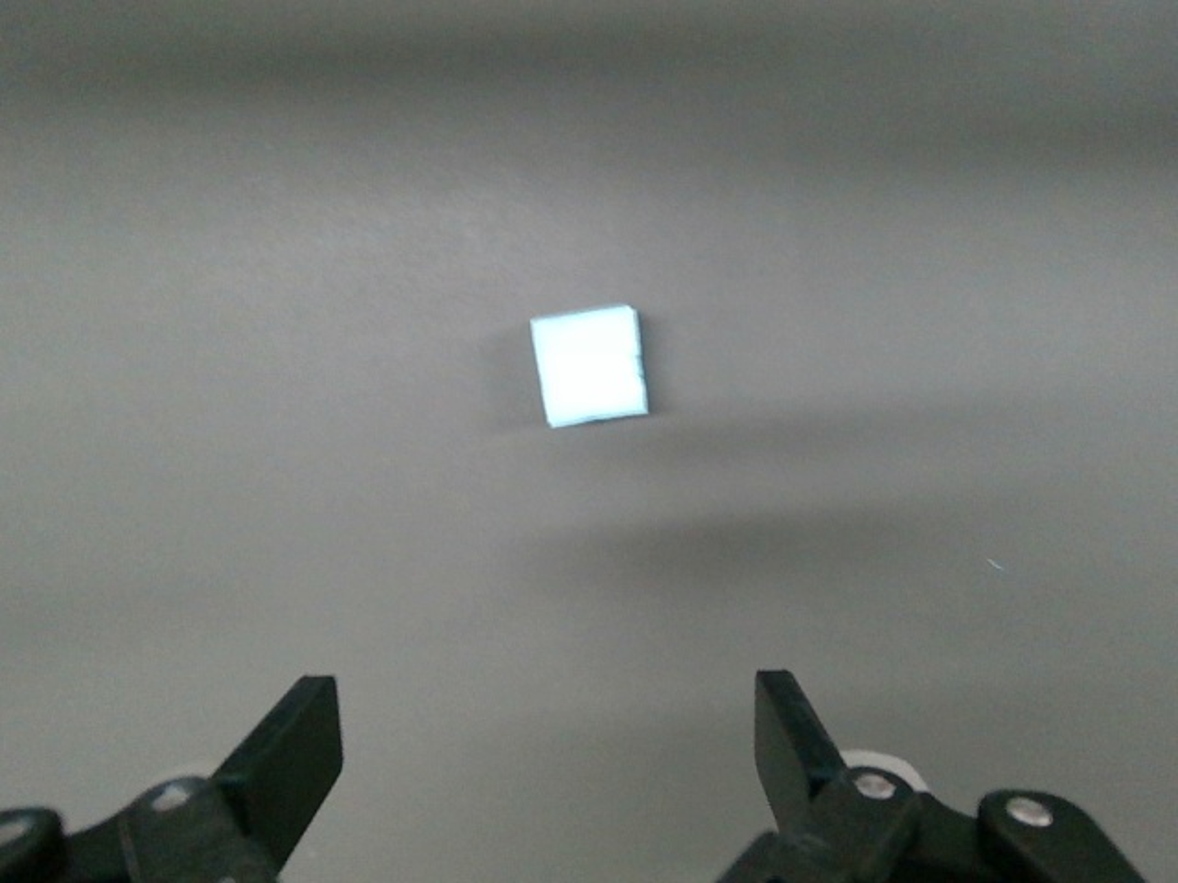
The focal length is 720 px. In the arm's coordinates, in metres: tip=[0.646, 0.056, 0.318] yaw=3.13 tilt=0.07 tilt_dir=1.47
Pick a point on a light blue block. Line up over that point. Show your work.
Light blue block: pixel (586, 350)
Where the gripper would land: (582, 464)
Offset right in the picture ≈ 0.005 m
Offset up in the picture ≈ 0.078 m
Picture right, in the arm's axes = (cos(yaw), sin(yaw)) = (cos(3.13), sin(3.13)) = (-1.000, 0.012)
Picture up, in the arm's axes = (-sin(yaw), cos(yaw)) = (-0.012, -1.000)
Move = offset right × picture right + offset up × picture up = 0.005 × (-1.000, 0.012) + 0.078 × (-0.012, -1.000) = (-0.006, -0.078) m
Goal = tip + move = (0.646, 0.056) + (-0.006, -0.078) = (0.640, -0.022) m
Length of the move = √((-0.006)² + (-0.078)²) = 0.078 m
Already lined up (within 0.02 m)? 0.078 ≥ 0.02, so no
